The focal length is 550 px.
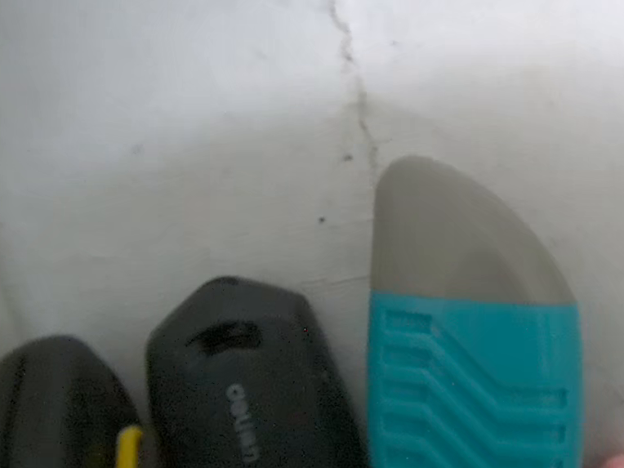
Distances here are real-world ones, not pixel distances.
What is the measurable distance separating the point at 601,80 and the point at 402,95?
35 millimetres

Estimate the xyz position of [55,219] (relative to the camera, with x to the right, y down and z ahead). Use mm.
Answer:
(-41, -2, 114)

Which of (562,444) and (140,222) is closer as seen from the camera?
(562,444)

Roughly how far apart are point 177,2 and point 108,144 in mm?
26

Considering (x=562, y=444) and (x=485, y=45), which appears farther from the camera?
(x=485, y=45)

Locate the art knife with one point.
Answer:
[475,450]

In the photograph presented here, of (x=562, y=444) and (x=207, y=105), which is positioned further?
(x=207, y=105)

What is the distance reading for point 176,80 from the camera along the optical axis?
10.8cm

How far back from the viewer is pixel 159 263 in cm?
11.1

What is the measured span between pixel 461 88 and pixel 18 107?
0.075 m

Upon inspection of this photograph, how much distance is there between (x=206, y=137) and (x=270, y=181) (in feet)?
0.042

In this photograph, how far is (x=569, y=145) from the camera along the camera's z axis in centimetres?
9.0

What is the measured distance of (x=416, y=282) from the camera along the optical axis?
0.266 ft

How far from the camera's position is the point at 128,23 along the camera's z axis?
0.110 metres

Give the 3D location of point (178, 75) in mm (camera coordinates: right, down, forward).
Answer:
(-21, -25, 108)

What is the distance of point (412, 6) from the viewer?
0.318 ft

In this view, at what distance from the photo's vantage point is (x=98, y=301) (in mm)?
114

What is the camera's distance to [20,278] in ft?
0.381
